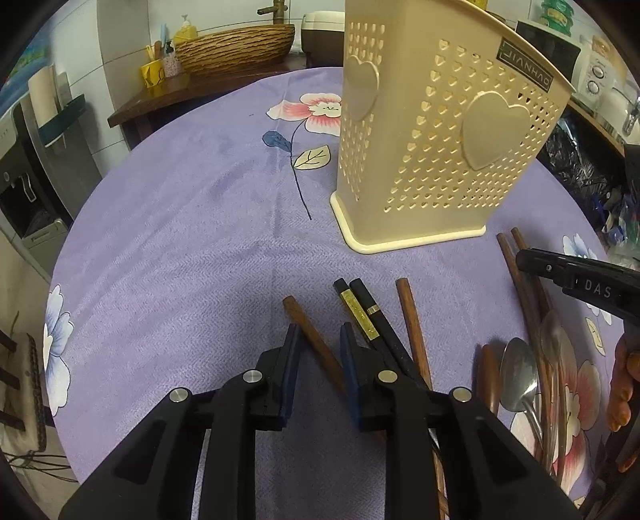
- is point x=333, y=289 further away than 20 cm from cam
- Nope.
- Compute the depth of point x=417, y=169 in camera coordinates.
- 11.0 cm.
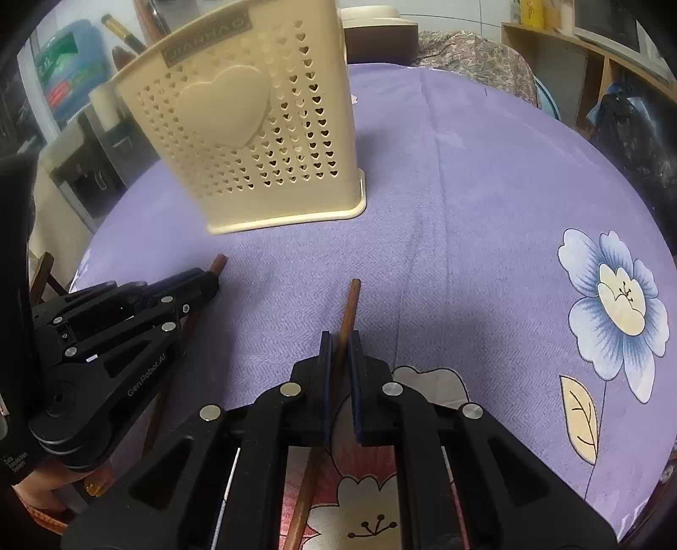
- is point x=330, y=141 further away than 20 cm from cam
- Nope.
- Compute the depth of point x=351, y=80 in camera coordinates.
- 38.3 cm.
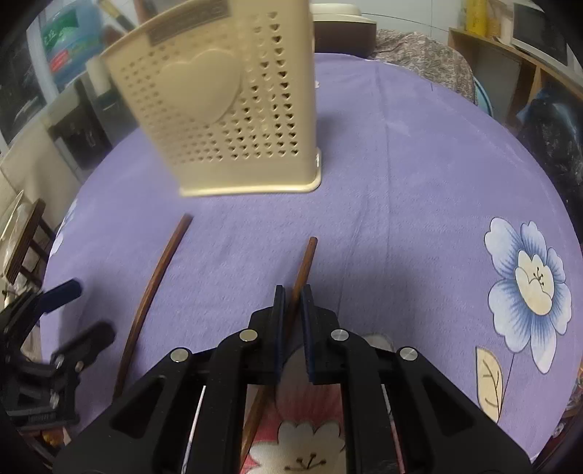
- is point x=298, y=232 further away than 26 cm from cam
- Nope.
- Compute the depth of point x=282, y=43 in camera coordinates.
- 8.2 cm.
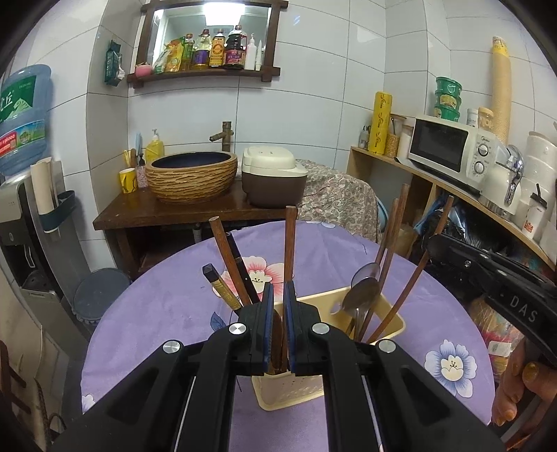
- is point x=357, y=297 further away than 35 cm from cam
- Nope.
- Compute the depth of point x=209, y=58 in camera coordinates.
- 69.8 cm.
